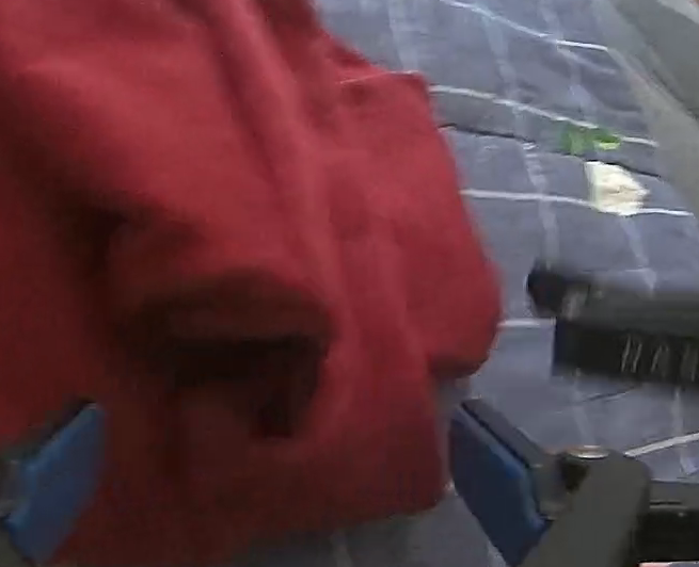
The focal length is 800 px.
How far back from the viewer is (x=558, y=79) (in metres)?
0.463

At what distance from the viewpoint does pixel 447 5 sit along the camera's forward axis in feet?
1.432

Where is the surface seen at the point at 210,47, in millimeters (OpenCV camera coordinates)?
(-46, -79, 258)

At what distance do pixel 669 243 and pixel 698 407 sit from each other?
0.100 m

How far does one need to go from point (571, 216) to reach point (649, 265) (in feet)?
0.181

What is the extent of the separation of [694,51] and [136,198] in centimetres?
68.1

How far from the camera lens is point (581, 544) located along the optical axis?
0.081m

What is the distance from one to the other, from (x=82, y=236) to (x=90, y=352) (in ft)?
0.100

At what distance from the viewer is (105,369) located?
0.192m

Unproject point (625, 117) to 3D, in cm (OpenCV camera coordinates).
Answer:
(18.0, -10.4, 48.8)

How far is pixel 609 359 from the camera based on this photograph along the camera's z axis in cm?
19.2

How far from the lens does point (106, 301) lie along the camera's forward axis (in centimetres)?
19.5

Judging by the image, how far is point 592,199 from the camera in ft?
1.373

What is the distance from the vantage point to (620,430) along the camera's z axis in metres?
0.347

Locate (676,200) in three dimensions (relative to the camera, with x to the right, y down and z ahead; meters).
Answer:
(0.203, -0.048, 0.466)

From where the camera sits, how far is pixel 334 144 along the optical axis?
29.1cm

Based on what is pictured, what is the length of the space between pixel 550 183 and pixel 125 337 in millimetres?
272
